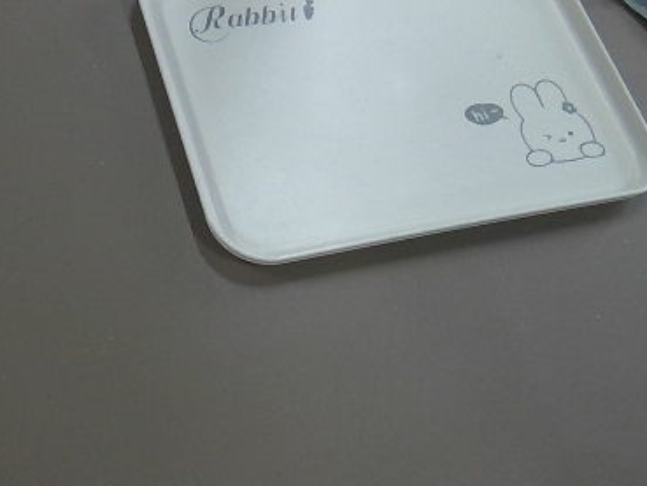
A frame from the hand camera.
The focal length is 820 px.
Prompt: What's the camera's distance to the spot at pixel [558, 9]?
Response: 614 mm.

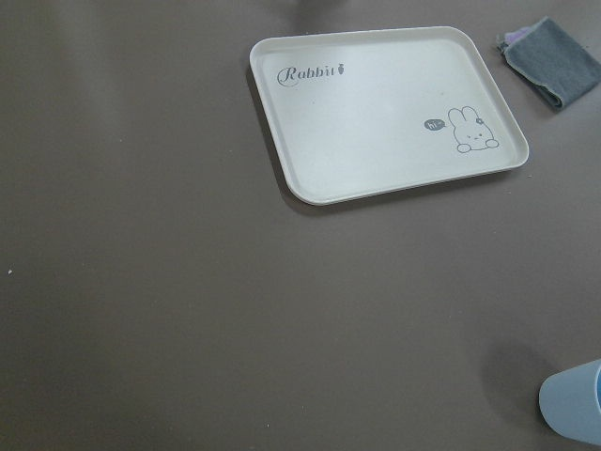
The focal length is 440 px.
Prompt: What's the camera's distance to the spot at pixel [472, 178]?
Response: 507 mm.

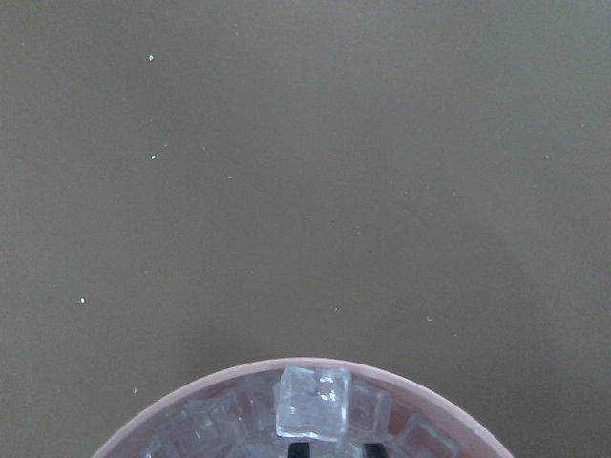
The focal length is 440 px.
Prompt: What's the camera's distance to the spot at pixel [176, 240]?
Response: 263 mm.

